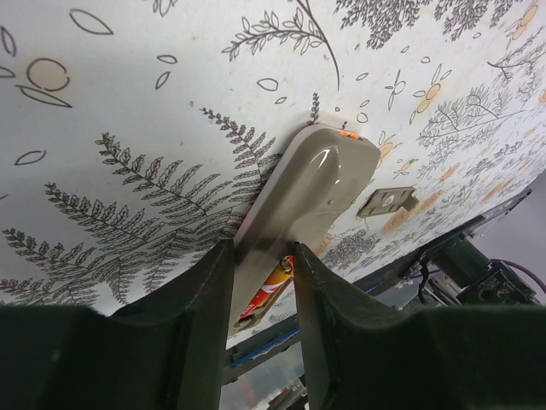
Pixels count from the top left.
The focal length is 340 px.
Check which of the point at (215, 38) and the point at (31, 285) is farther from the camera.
The point at (31, 285).
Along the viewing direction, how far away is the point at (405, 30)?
121 mm.
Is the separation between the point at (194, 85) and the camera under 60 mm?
Nope.
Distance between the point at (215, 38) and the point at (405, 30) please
77 mm.
